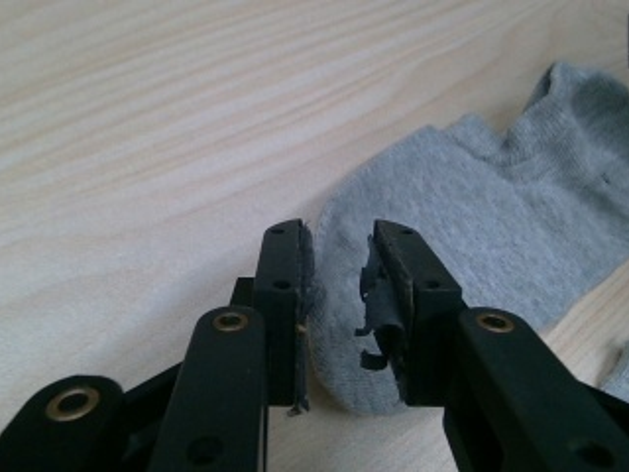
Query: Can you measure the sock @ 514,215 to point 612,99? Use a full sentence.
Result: From the sock @ 514,215 to point 612,99 it is 0.069m.
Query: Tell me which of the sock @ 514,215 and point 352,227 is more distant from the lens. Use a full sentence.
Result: Between the sock @ 514,215 and point 352,227, the more distant from the lens is the sock @ 514,215.
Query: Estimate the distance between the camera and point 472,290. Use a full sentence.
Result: The camera sees point 472,290 at a depth of 0.139m.
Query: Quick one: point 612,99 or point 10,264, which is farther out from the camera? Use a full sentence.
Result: As for point 10,264 and point 612,99, the farther away is point 612,99.
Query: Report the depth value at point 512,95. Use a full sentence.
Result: The scene depth at point 512,95 is 0.196m.
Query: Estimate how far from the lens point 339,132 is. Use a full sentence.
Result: From where the picture was taken, point 339,132 is about 0.165m away.
